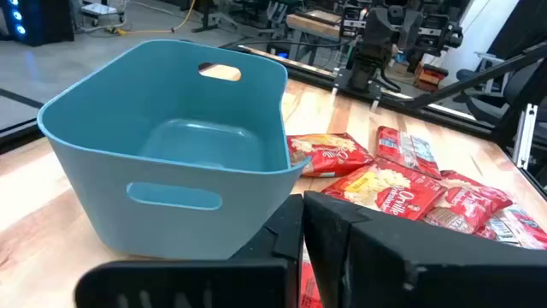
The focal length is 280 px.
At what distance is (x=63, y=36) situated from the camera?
3371 mm

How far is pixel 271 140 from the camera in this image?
37.1cm

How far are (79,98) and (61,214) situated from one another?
0.397 feet

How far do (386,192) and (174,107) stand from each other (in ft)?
1.07

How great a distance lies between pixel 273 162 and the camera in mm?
331

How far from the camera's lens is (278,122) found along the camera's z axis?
35.4 centimetres

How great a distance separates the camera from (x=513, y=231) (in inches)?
14.98

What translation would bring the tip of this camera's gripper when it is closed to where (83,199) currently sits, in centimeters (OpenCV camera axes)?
(-15.0, 1.2, 9.0)

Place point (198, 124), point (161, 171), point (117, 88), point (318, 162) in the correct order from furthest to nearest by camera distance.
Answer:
point (198, 124)
point (318, 162)
point (117, 88)
point (161, 171)

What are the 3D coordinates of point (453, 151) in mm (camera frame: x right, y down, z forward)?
(383, -11, 593)

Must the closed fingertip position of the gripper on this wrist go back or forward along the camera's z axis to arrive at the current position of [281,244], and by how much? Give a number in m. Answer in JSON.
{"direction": "back", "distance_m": 0.047}

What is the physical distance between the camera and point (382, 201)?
34.2 centimetres

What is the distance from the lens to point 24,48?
3.06 metres

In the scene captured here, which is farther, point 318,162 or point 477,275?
point 318,162

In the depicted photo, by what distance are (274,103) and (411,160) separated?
251 mm

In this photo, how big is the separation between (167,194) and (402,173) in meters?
0.31

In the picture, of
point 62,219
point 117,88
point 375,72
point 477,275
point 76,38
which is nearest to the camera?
point 477,275

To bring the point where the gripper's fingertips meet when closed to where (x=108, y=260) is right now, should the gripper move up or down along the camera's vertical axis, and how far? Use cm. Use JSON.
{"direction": "down", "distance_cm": 7.0}

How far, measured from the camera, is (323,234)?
76mm

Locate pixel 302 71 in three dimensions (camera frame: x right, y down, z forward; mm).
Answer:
(75, -246, 797)

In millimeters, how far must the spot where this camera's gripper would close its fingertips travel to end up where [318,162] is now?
290

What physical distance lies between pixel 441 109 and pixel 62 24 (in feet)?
13.87

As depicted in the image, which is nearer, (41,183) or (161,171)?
(161,171)

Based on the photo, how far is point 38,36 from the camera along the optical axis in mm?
3133

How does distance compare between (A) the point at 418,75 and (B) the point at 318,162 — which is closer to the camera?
(B) the point at 318,162

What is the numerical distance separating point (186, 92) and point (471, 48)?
4233mm

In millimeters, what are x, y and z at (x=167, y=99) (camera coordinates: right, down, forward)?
(-159, -84, 406)
